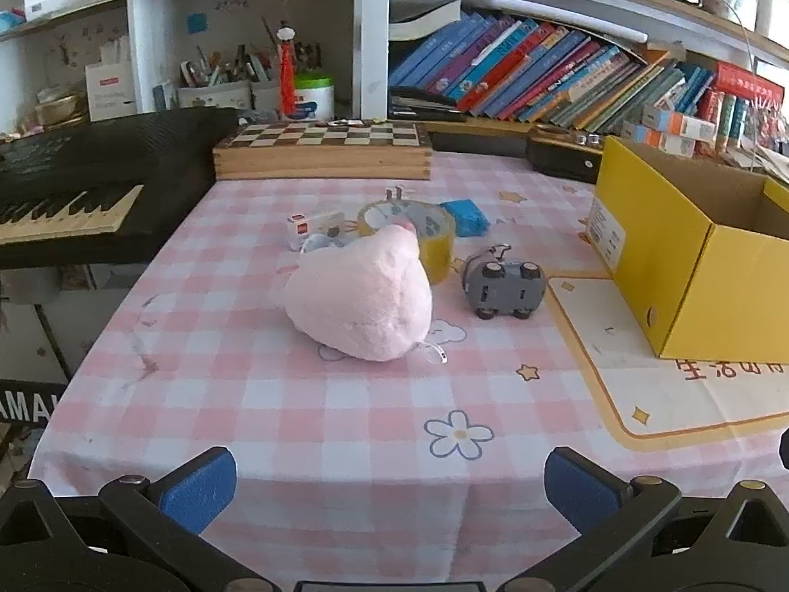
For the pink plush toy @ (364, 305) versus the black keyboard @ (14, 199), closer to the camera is the pink plush toy.
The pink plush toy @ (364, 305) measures 0.094 meters across.
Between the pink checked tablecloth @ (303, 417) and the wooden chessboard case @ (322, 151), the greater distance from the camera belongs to the wooden chessboard case.
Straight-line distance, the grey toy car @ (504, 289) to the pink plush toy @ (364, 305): 0.125 meters.
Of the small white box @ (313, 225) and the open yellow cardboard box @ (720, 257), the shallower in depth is the open yellow cardboard box.
